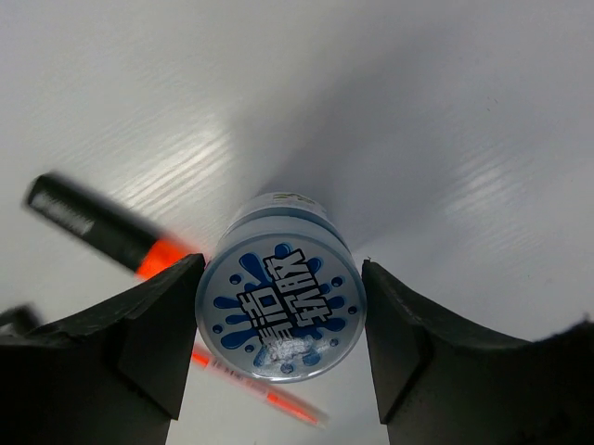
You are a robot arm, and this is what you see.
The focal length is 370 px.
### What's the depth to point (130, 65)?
Approximately 0.197 meters.

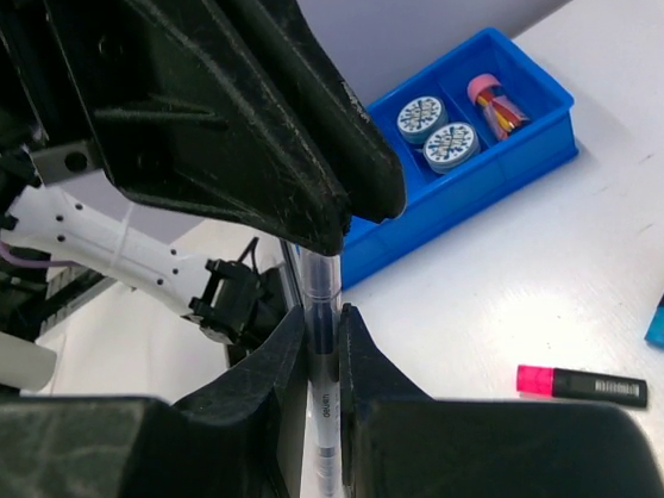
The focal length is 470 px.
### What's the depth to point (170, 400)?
Approximately 0.679 meters.

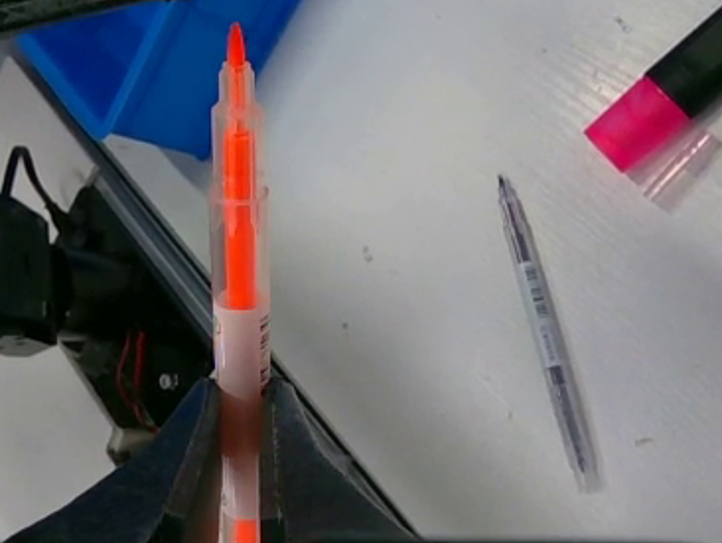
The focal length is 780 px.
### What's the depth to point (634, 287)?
Approximately 0.333 meters.

